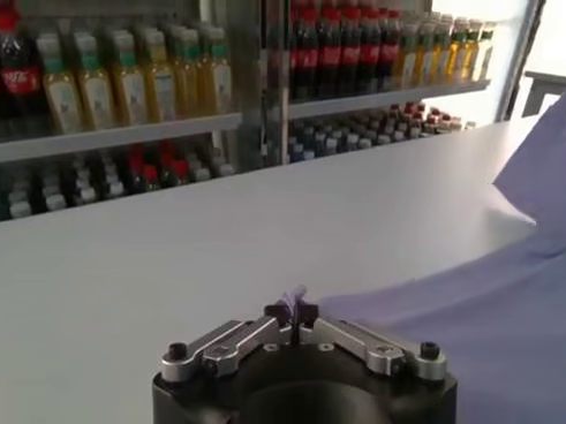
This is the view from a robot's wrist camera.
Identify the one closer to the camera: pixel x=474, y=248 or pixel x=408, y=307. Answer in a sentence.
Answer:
That's pixel x=408, y=307.
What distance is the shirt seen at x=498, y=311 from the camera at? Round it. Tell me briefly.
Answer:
Somewhere near 29 centimeters.
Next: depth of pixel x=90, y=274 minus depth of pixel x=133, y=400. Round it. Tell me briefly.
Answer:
Approximately 9 centimeters.
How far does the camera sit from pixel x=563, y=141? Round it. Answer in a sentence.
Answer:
That's 41 centimeters.
